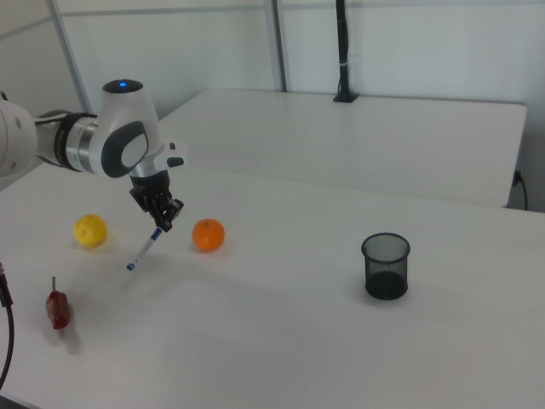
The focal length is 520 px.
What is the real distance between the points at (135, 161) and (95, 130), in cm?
8.5
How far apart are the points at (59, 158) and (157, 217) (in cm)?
28.8
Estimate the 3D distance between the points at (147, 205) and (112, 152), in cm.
25.7
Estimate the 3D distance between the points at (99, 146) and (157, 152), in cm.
14.6
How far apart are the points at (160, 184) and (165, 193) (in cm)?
2.9
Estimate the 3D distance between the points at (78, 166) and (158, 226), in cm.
29.4
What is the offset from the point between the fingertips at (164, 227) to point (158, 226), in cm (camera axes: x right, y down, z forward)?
-1.2, -0.2, -0.5
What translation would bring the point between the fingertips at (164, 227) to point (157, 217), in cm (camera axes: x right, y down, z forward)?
-1.3, -2.2, -2.0
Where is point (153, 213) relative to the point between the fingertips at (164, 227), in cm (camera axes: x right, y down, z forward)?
-1.7, -3.1, -3.4
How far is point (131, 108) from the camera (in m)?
0.903
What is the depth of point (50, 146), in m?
0.891
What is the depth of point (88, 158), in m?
0.874
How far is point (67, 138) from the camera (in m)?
0.882
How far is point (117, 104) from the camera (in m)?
0.892
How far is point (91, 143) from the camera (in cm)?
86.7
